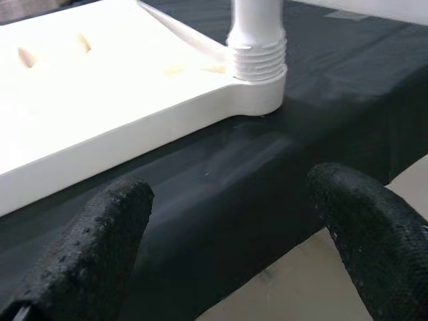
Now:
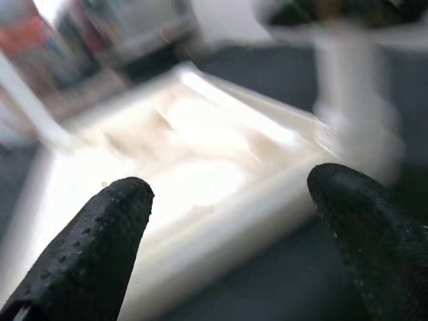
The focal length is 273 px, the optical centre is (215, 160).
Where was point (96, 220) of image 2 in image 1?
on the gripper
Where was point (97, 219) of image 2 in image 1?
on the gripper
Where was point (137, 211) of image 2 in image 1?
on the gripper
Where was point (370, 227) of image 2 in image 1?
on the gripper
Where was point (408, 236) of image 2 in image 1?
on the gripper
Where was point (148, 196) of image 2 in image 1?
on the gripper
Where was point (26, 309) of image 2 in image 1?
on the gripper
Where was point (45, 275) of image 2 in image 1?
on the gripper
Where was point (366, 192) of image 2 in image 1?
on the gripper
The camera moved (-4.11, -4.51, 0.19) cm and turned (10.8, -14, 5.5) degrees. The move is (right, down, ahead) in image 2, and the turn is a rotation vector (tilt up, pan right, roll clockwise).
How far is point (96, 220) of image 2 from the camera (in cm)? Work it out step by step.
In image 1: it moves with the camera, so can't triangulate
Depth ≈ 6.8 cm
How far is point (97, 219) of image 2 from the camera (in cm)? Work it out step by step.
In image 1: it moves with the camera, so can't triangulate
Depth ≈ 6.8 cm
